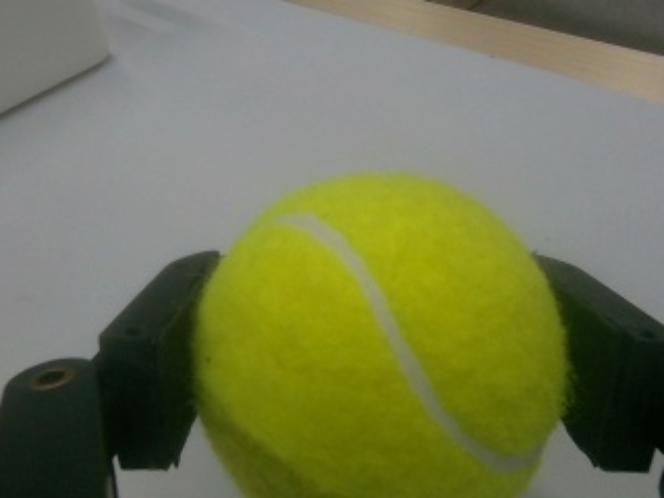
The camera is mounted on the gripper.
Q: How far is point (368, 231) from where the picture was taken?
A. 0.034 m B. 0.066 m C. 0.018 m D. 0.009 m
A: B. 0.066 m
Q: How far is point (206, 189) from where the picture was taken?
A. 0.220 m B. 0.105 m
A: A. 0.220 m
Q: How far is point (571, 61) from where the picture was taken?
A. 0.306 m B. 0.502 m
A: A. 0.306 m
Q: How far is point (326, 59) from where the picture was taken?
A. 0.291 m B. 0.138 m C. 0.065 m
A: A. 0.291 m
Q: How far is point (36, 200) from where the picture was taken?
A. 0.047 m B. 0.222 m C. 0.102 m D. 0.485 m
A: B. 0.222 m
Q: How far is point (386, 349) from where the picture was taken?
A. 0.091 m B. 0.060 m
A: B. 0.060 m
